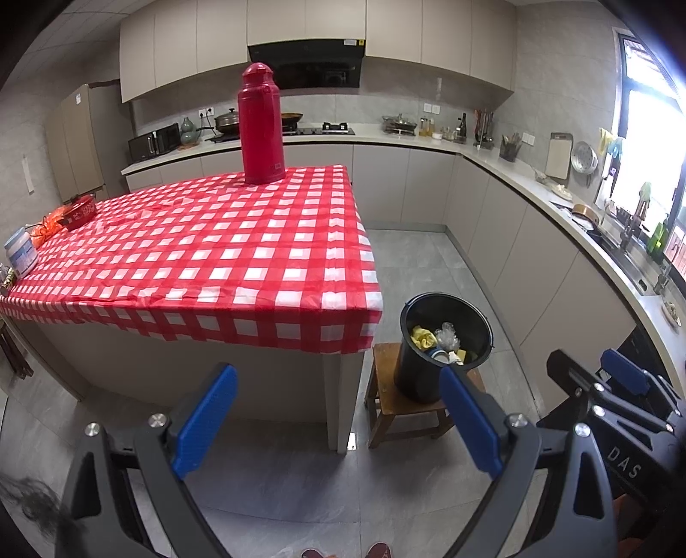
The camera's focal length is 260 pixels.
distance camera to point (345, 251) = 44 centimeters.
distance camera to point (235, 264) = 42 centimeters.
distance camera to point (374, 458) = 92 centimeters.
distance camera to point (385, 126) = 192 centimeters.
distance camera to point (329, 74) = 167 centimeters.
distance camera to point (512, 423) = 7 centimeters.
